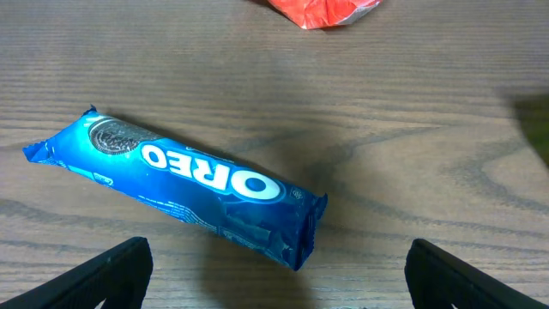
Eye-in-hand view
### Were the two exactly the same model, which would appear bigger in this gripper's view, the red packet at (315, 14) or the Oreo packet at (207, 190)?
a. the Oreo packet
b. the red packet
a

### If a caption for this image read 'the Oreo packet at (207, 190) is on the left, the red packet at (315, 14) is on the right', would the caption contain an error?
a. yes
b. no
b

### If the Oreo packet at (207, 190) started tipping sideways toward the red packet at (315, 14), which side of the Oreo packet at (207, 190), right or left as the camera sees it, would need a brace?
a. right
b. left
a

### If the two objects were slid sideways until they lined up along the camera's line of sight, which would block the other from view, the Oreo packet at (207, 190) or the red packet at (315, 14)?
a. the red packet
b. the Oreo packet
b

### Scanning upward from the bottom edge of the image, which of the Oreo packet at (207, 190) or the red packet at (315, 14) do you hit last?
a. the Oreo packet
b. the red packet
b

